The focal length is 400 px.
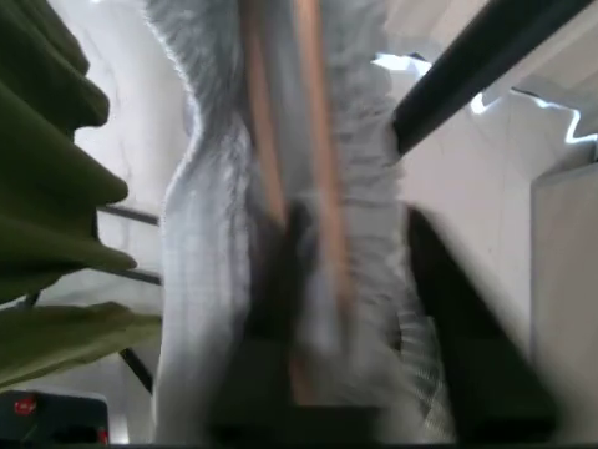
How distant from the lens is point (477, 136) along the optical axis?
131.5cm

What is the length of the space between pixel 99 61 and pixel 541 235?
1421 millimetres

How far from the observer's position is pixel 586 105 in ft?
4.37

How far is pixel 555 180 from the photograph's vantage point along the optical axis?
126.7 centimetres

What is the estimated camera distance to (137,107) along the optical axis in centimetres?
113.6

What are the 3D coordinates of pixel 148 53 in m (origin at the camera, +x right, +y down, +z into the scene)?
(-0.421, -0.482, 1.166)

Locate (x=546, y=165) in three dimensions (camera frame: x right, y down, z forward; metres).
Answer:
(0.847, -0.203, 1.343)

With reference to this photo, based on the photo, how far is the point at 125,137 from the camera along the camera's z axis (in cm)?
111.8

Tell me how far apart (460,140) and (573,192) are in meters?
0.38

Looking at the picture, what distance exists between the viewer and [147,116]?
3.729ft

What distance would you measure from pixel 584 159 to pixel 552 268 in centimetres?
44.1

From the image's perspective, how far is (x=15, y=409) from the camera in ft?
2.51

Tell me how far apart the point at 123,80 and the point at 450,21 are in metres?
0.91

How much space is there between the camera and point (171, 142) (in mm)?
1134

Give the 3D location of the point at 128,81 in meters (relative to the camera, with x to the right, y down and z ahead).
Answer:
(-0.467, -0.393, 1.144)

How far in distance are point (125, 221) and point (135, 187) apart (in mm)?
92

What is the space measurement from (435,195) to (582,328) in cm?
55.0

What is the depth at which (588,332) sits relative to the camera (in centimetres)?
105.3
